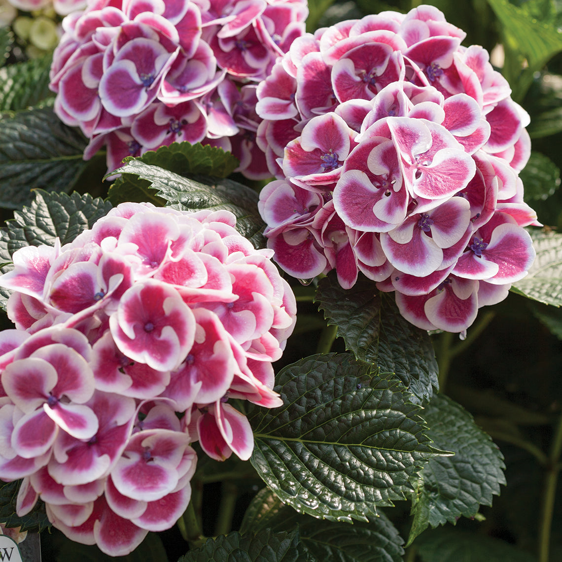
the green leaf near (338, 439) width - 0.082 m
